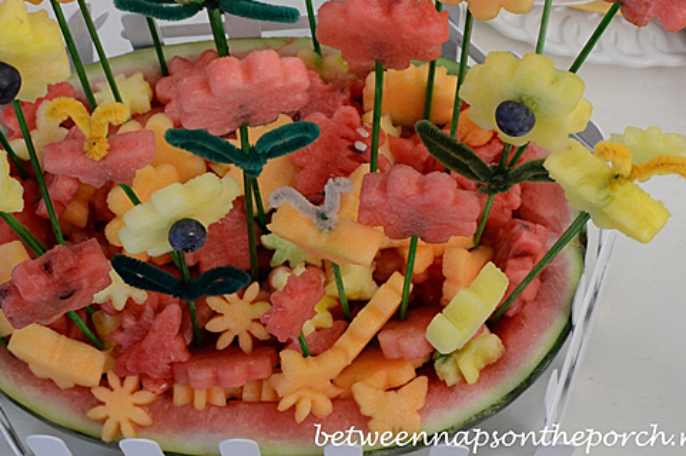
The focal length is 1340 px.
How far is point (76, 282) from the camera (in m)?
0.604
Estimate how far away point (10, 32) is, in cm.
53.8
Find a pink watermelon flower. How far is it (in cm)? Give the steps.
Pixel: (241, 93)
Opposite edges: (167, 111), (307, 76)
Size in pixels = sqrt((307 - 167)^2 + (111 - 76)^2) = 144 px
True size ≈ 5.7 cm
Depth = focal length * true size / size in pixels = 1340 * 5.7 / 144 = 53.0 cm
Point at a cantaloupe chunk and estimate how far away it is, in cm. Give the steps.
Pixel: (330, 241)
Opposite edges: (271, 221), (378, 250)
Size in pixels = sqrt((378 - 271)^2 + (250 - 221)^2) = 111 px
True size ≈ 5.1 cm
Depth = focal length * true size / size in pixels = 1340 * 5.1 / 111 = 61.6 cm
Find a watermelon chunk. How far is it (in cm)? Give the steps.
Pixel: (54, 284)
Opposite edges: (3, 309), (104, 257)
Size in pixels = sqrt((104 - 3)^2 + (309 - 257)^2) = 114 px
True size ≈ 5.1 cm
Depth = focal length * true size / size in pixels = 1340 * 5.1 / 114 = 59.9 cm
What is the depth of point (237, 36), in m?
0.791
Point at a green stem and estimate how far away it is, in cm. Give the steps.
Pixel: (37, 173)
Opposite edges: (14, 100), (62, 244)
Size in pixels = sqrt((62 - 14)^2 + (244 - 100)^2) = 152 px
True size ≈ 7.3 cm
Depth = focal length * true size / size in pixels = 1340 * 7.3 / 152 = 64.4 cm
